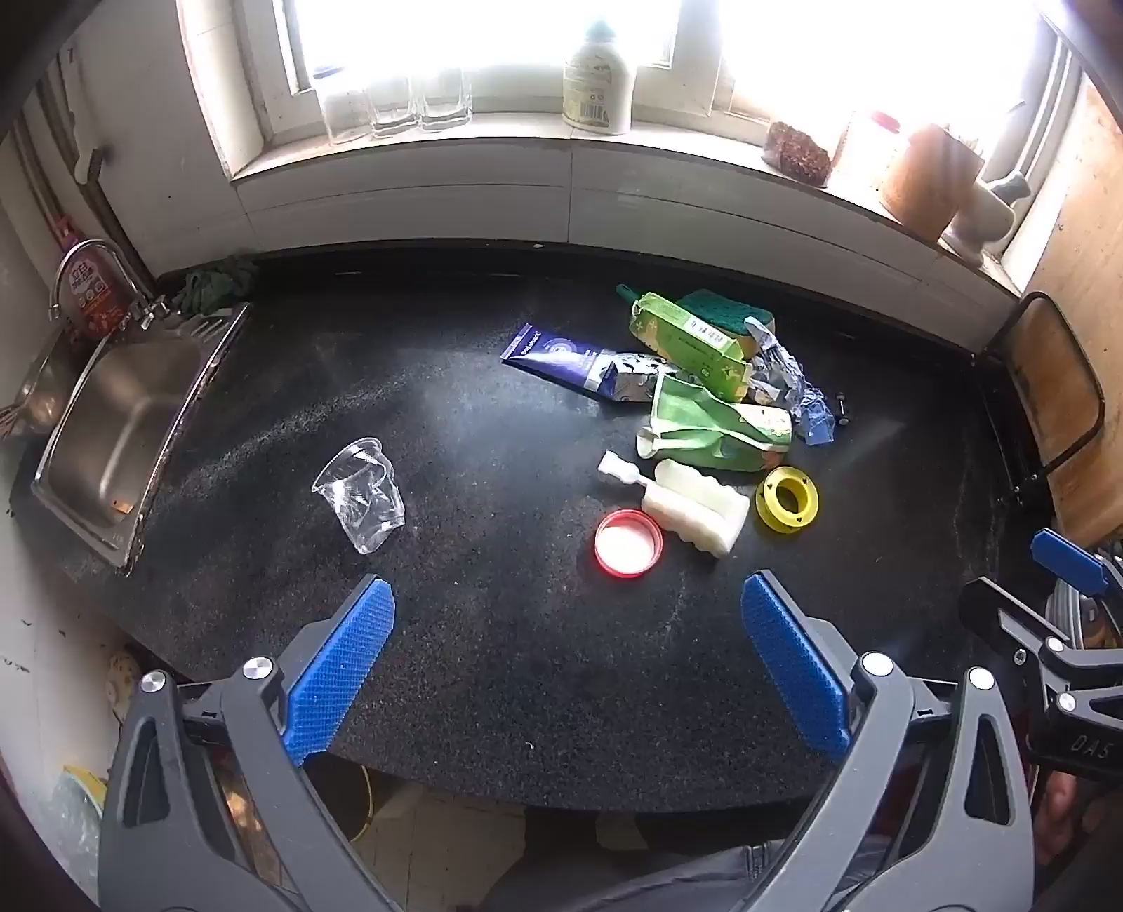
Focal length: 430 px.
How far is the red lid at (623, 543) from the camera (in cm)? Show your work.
Actual size ≈ 5.2 cm
Edges: (594, 543), (662, 543)
Size in the image = 662 - 594 = 68 px
Distance from the camera = focal length * actual size / size in the image = 430 * 5.2 / 68 = 32.9 cm
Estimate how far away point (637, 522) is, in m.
0.328
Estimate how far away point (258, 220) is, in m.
0.409
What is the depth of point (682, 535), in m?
0.318
